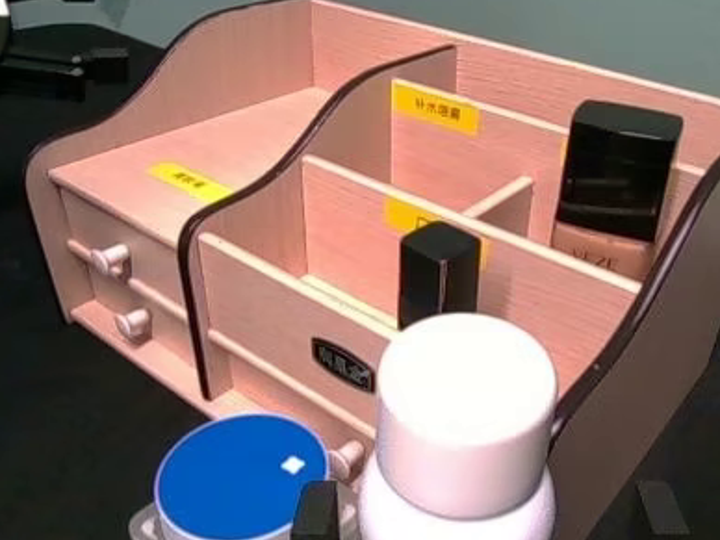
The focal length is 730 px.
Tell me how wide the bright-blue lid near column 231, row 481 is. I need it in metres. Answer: 0.052 m
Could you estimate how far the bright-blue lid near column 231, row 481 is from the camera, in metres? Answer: 0.226 m.
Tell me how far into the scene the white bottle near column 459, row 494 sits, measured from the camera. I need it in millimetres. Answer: It's about 137 mm away.
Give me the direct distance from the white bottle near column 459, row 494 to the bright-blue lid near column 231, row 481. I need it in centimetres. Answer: Close to 11.6 cm.
